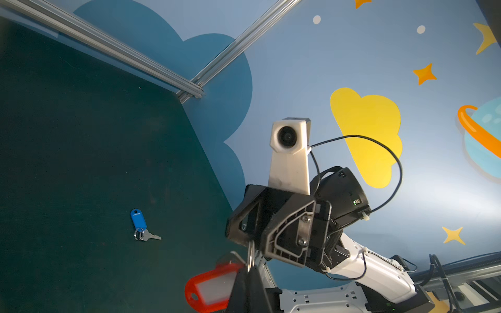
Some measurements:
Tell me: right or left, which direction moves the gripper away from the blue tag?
Right.
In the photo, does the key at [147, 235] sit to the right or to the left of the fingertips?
Left.
